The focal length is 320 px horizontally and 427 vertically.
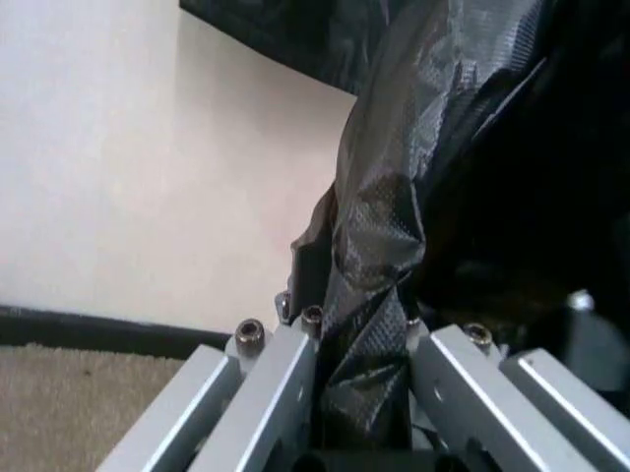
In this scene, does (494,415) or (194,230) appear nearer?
(494,415)

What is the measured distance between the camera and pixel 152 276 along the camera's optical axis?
45.5cm

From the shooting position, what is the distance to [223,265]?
474 millimetres

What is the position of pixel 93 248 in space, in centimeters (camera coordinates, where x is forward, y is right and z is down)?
(41.2, -28.7, 1.0)

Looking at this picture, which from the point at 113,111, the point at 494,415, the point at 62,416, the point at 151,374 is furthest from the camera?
the point at 151,374

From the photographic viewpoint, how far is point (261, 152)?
1.329 feet

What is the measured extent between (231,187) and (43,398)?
32.9 cm

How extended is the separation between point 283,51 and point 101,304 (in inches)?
15.17

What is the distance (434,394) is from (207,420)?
0.06m

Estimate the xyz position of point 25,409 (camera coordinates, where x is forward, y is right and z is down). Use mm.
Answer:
(406, -370, 165)

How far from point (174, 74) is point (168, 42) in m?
0.02

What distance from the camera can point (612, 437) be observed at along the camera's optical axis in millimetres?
63

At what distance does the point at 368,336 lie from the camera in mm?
89

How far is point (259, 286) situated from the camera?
510 millimetres

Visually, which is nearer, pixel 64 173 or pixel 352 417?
pixel 352 417

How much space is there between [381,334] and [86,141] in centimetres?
39.0

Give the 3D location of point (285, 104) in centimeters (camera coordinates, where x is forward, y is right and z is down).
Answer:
(38.5, -3.3, -12.1)

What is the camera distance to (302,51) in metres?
0.29

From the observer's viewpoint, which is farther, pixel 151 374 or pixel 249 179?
pixel 151 374

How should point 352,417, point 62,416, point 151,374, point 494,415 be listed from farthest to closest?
point 151,374
point 62,416
point 352,417
point 494,415

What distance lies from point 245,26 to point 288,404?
0.26 m

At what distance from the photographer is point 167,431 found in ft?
0.21

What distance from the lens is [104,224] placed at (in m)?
0.40
